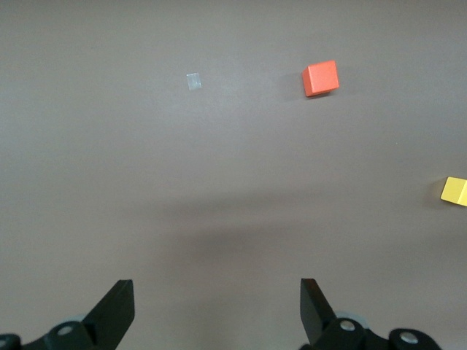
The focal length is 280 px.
Operator: Would a 120 millimetres slot accommodate the block located at x=319, y=76 widthwise? Answer yes or no.
Robot: Yes
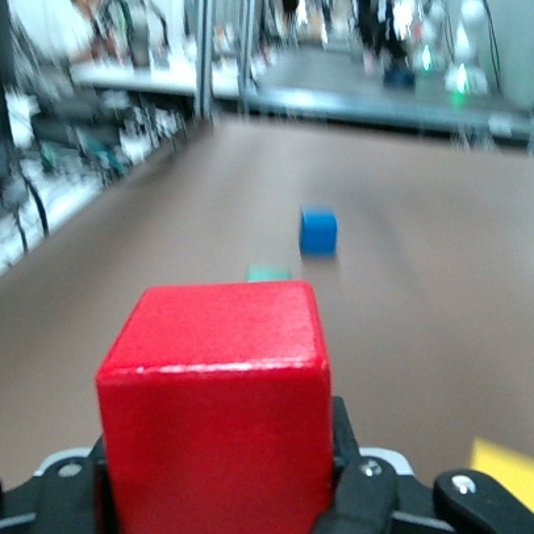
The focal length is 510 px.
Operator: Would a 80 millimetres slot accommodate the blue cube located at x=317, y=240 widthwise? Answer yes or no.
Robot: Yes
